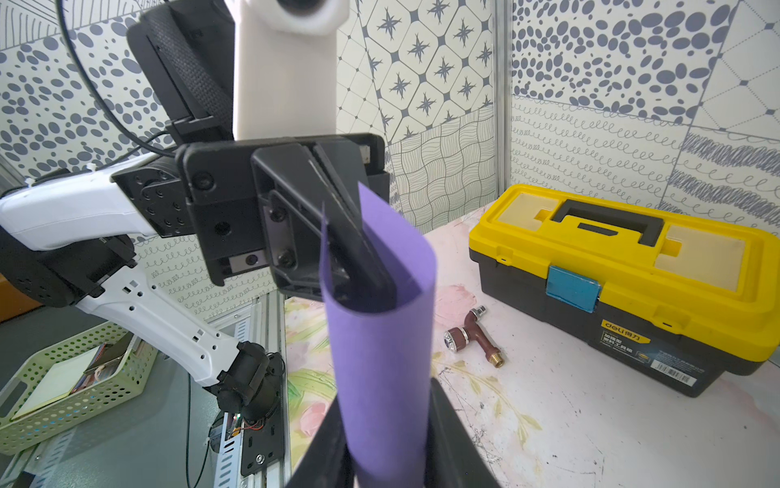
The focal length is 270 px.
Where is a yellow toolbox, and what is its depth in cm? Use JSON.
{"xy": [633, 261], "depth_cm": 36.0}
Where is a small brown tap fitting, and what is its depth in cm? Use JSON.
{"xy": [472, 338], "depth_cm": 51.4}
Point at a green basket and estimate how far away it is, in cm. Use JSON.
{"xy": [63, 380], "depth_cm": 65.1}
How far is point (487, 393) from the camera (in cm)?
45.3
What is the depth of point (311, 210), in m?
0.094
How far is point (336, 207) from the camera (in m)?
0.094
